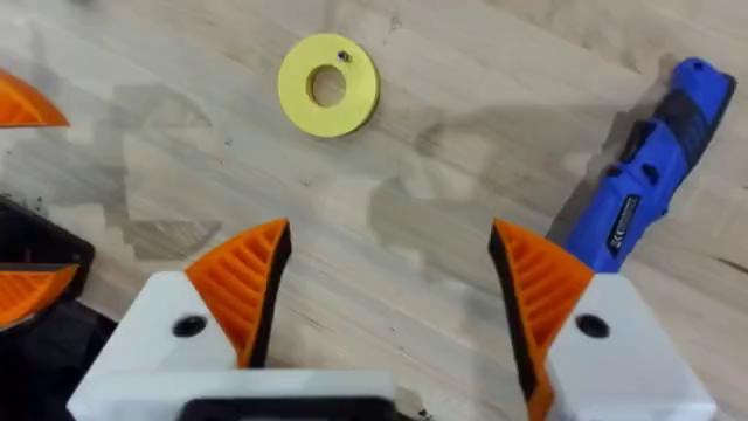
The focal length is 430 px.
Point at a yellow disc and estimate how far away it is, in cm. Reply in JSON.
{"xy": [329, 84], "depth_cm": 38.9}
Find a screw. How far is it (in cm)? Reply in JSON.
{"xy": [341, 54], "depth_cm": 36.3}
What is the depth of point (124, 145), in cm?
43.3
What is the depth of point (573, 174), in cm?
37.4
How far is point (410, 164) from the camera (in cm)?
39.3
